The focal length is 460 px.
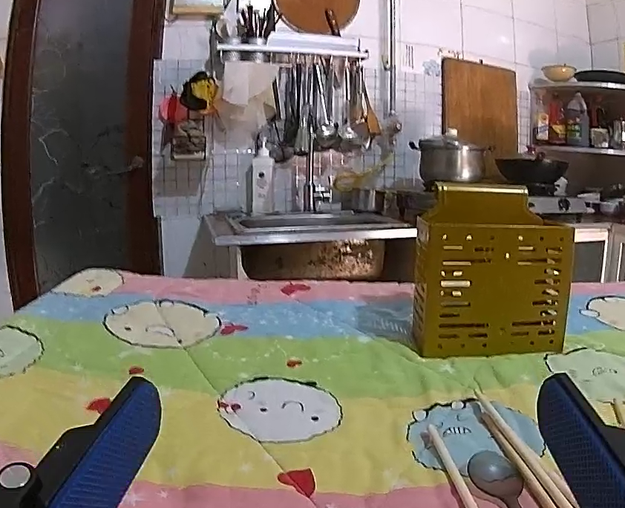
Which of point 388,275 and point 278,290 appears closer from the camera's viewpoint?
point 278,290

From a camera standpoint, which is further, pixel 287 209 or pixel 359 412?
pixel 287 209

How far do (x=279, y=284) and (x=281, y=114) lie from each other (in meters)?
1.170

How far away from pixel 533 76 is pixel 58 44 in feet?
7.207

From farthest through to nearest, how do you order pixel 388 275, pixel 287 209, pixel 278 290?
pixel 287 209
pixel 388 275
pixel 278 290

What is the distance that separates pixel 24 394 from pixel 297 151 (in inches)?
57.15

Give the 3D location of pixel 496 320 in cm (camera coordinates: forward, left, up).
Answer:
(41.1, -17.6, -6.4)

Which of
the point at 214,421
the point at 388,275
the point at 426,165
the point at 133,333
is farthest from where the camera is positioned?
the point at 426,165

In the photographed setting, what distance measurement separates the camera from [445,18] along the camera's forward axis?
1841 mm

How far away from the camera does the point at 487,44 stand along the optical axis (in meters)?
1.924

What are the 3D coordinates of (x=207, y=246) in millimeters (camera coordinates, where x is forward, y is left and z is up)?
(1726, 402, 27)

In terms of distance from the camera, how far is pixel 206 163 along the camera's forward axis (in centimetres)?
167.5

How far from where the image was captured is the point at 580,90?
187.3 centimetres

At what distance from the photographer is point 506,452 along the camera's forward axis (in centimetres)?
25.6

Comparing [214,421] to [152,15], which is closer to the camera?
[214,421]

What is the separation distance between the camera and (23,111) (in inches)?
57.24

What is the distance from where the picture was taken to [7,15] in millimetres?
1334

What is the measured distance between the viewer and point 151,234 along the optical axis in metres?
1.675

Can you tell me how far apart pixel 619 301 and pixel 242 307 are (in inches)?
19.74

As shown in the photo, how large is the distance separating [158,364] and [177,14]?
157.8 cm

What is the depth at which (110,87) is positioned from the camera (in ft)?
5.052

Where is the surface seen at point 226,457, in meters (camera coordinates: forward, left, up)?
(0.267, 0.056, -0.128)

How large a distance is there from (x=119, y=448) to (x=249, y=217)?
1537 mm
